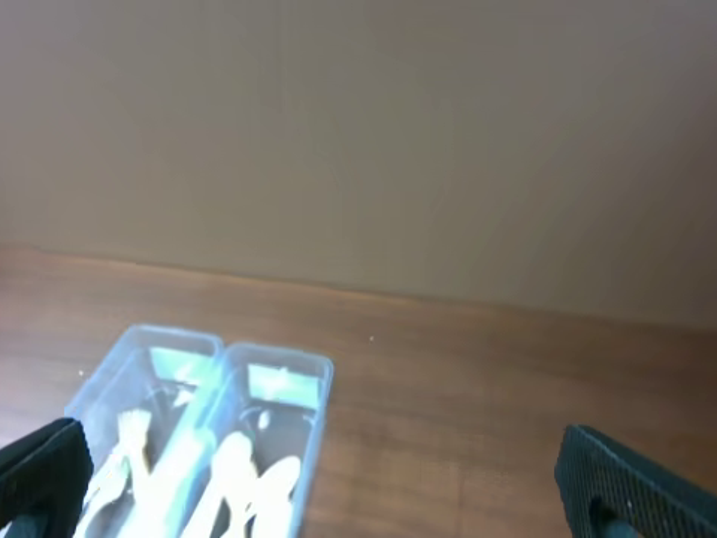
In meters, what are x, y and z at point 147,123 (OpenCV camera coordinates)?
(-0.306, -0.211, 0.677)

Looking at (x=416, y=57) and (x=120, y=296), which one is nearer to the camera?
(x=416, y=57)

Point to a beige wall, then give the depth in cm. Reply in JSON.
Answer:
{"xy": [327, 135], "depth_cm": 64.8}

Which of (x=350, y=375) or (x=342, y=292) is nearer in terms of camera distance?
(x=350, y=375)

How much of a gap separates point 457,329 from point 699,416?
313mm

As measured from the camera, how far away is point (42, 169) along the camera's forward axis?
760 mm

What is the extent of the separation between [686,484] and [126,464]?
600mm

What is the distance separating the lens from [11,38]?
0.626 metres

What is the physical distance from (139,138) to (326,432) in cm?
49.8

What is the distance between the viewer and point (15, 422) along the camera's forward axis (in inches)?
22.85

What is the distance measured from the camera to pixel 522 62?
55.7 cm

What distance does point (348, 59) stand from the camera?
582mm

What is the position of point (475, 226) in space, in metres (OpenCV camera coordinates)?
(0.165, -0.060, 0.701)

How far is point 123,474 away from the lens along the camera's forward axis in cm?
53.3

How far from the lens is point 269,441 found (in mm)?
577

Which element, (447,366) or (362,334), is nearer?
(447,366)

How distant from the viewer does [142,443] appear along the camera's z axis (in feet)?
1.857

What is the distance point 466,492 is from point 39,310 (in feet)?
2.280
